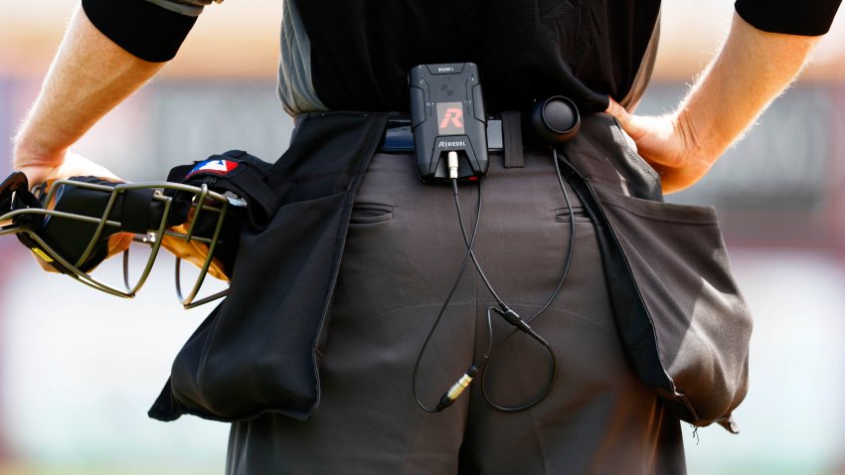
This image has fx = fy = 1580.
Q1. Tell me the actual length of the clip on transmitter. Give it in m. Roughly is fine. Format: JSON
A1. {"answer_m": 0.1}

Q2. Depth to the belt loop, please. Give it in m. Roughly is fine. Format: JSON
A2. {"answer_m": 1.5}

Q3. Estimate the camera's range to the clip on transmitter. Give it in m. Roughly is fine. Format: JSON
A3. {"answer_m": 1.5}

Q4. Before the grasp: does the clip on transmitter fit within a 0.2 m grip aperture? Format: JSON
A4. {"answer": true}

